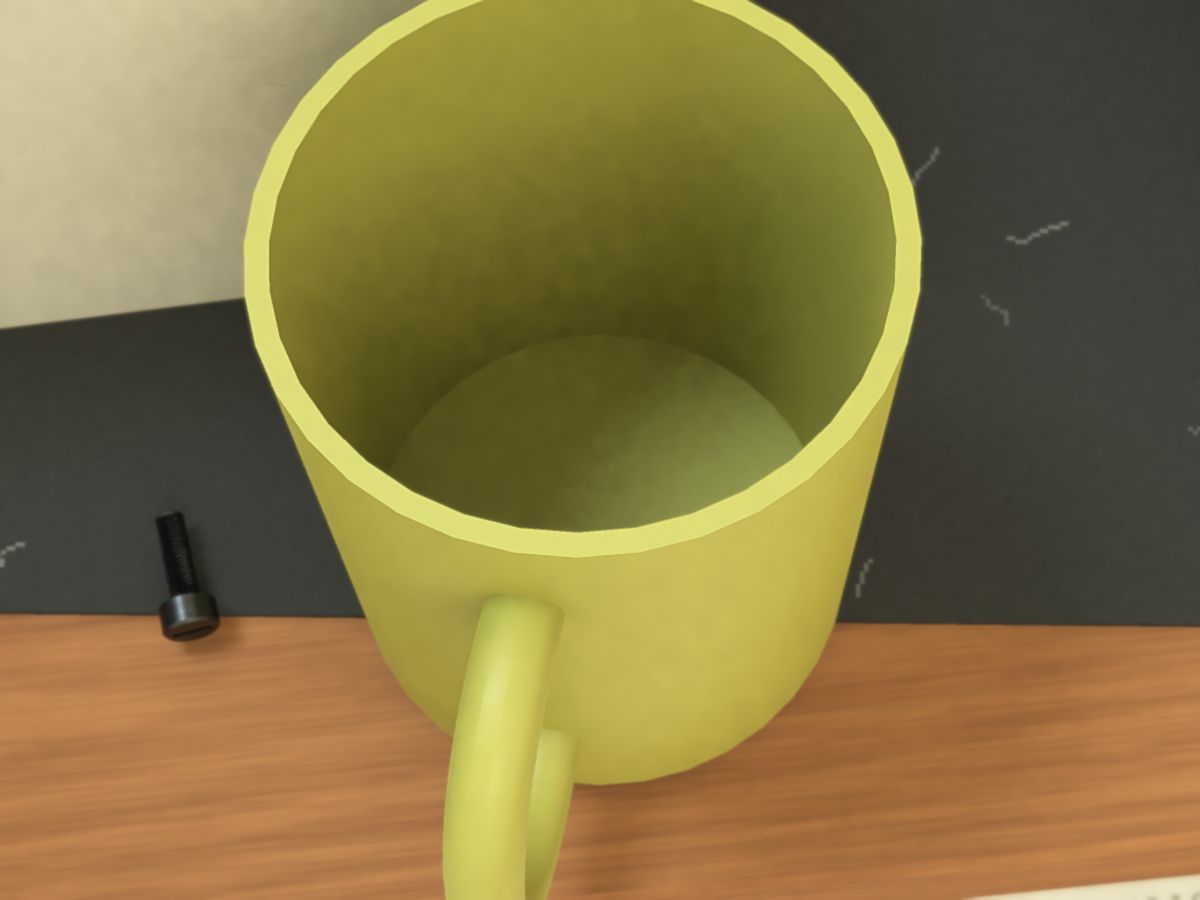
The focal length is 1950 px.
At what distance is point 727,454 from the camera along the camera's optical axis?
1.082 feet

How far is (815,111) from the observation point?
0.25 meters

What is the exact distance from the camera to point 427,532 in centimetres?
22.3

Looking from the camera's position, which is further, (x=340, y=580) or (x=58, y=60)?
(x=340, y=580)

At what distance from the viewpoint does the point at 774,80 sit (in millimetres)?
254

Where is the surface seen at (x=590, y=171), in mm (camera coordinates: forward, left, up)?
(291, 1, 42)

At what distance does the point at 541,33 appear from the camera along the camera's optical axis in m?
0.26

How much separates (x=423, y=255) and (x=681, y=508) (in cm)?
6.5

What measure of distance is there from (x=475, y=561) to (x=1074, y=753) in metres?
0.13

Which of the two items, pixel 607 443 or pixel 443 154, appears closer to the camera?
pixel 443 154

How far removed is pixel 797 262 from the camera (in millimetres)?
286

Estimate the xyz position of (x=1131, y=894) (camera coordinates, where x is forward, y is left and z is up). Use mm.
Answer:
(1226, -335, -280)

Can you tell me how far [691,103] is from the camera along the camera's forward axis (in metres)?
0.27

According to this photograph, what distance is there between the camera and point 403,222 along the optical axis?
0.28 meters

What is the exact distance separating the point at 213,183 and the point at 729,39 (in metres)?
0.10

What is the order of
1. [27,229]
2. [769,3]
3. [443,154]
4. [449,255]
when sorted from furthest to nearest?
[769,3] > [27,229] > [449,255] > [443,154]

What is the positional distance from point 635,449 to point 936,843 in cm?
8.1
